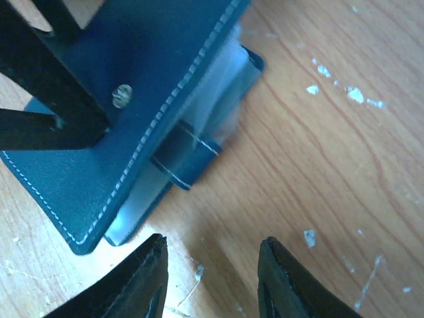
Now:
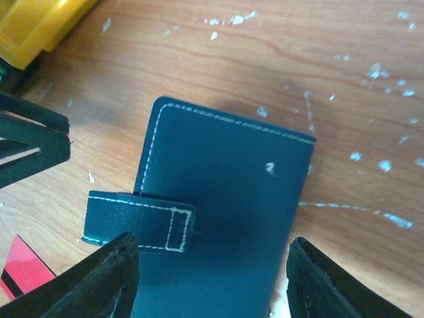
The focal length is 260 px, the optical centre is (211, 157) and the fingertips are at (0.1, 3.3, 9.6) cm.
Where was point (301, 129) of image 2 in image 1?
[343, 297]
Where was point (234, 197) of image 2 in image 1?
out of view
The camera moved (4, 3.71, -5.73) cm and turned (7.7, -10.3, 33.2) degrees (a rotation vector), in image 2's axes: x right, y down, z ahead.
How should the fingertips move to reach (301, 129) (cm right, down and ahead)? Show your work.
In image 1: (343, 297)
Lens distortion: small
Without the rotation = (343, 297) rotated by (-7.7, 10.3, -33.2) degrees = (501, 234)
Disparity in x = 501 - 301 = 200 px
Pixels from centre = 501 - 211 = 290 px
Depth = (focal length · move right - pixels from centre · move ahead) / disparity = (260 · 4 - 290 · (-5.73)) / 200 = (1040 - (-1661.7)) / 200 = 2701.7 / 200 = 13.5 cm
Right of the camera = (x - centre x) · depth / focal length = (301 - 211) · 13.5 / 260 = 4.7 cm
Down from the camera = (y - centre y) · depth / focal length = (129 - 157) · 13.5 / 260 = -1.5 cm
Offset = (right, down, depth) - fingertips = (4.7, -1.5, 13.5) - (0.1, 3.3, 9.6) = (4.6, -4.8, 3.9) cm
Is that point where the fingertips would close? no
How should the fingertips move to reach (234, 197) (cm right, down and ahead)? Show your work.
In image 1: out of view, so can't triangulate
Estimated depth ≈ 11.4 cm
Right of the camera = (x - centre x) · depth / focal length = (234 - 211) · 11.4 / 260 = 1.0 cm
Down from the camera = (y - centre y) · depth / focal length = (197 - 157) · 11.4 / 260 = 1.8 cm
Offset = (right, down, depth) - fingertips = (1.0, 1.8, 11.4) - (0.1, 3.3, 9.6) = (0.9, -1.5, 1.8) cm
Is that point where the fingertips would close? no
